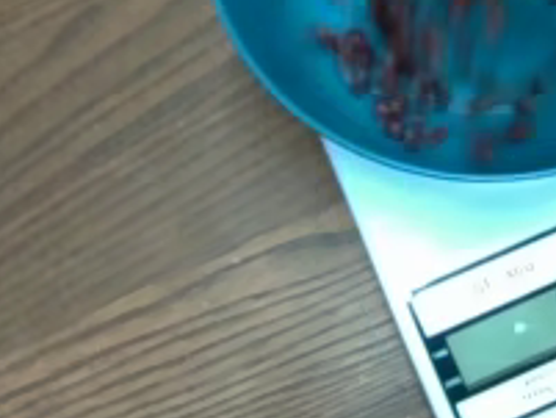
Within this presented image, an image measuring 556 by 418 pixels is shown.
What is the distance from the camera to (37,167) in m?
0.38

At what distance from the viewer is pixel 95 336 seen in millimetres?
357

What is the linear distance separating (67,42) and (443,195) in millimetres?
170

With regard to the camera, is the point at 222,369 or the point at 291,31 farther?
the point at 222,369

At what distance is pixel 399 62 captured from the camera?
293 millimetres

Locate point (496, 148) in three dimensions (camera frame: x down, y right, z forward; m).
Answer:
(-0.020, 0.073, 0.294)

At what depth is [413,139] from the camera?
0.30 meters

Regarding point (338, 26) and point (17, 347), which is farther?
point (17, 347)

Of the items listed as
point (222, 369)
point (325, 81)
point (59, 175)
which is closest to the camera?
point (325, 81)

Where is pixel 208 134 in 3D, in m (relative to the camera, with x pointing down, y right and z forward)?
(-0.030, -0.025, 0.363)

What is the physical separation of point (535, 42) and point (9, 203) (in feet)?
0.69

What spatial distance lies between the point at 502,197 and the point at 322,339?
85mm

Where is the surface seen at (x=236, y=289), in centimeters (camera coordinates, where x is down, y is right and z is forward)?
(3.0, -1.4, 34.9)

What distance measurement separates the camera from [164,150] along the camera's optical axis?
0.37 meters

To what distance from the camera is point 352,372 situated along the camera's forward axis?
0.33 metres

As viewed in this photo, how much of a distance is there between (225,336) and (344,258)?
0.05 metres

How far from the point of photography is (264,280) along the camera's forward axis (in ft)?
1.14

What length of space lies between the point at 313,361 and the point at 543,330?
85 millimetres

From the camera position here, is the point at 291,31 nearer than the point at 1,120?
Yes

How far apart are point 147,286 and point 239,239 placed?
0.125 ft

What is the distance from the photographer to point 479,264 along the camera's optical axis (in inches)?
12.21

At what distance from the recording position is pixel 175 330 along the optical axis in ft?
1.15

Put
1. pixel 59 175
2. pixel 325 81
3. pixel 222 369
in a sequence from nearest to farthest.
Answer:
pixel 325 81, pixel 222 369, pixel 59 175
